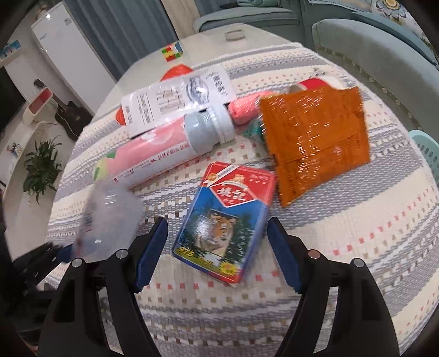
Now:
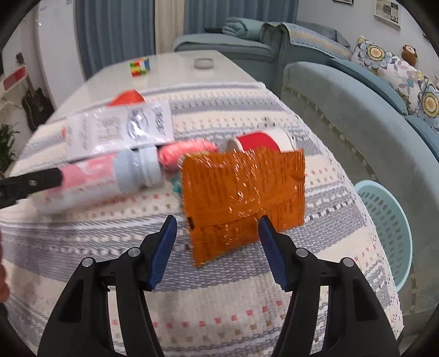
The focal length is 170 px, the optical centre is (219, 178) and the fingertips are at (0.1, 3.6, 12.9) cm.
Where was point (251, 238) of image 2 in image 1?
[329, 175]
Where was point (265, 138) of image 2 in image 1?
[321, 82]
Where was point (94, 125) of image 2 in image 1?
[153, 98]
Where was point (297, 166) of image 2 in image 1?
[356, 102]
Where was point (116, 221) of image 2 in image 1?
[192, 181]
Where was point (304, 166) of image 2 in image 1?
[362, 103]
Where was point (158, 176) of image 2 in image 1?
[230, 131]
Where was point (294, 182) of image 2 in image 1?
[356, 118]
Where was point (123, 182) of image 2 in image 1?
[197, 143]
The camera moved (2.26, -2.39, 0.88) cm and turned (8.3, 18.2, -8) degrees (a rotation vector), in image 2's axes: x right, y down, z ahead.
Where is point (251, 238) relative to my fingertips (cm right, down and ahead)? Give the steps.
Match in image 1: (329, 175)
Lens distortion: too large to triangulate
Depth ≈ 13.2 cm
Right of the camera ≈ 2.7 cm
Down from the camera ≈ 4.9 cm
From the fingertips = (right, down, depth) - fingertips = (2.7, 4.9, 13.2) - (0.1, 3.6, 12.9) = (2.6, 1.3, 0.3) cm
If I closed now, would that point be between the fingertips? maybe
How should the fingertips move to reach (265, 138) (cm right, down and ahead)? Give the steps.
Match in image 1: (321, 82)
Lens distortion: too large to triangulate
Depth ≈ 16.1 cm
Right of the camera ≈ 4.6 cm
Down from the camera ≈ -4.0 cm
From the fingertips = (right, down, depth) - fingertips = (4.6, -4.0, 16.1) - (0.1, 3.6, 12.9) = (4.5, -7.6, 3.2) cm
If I closed now, would that point be between the fingertips? no
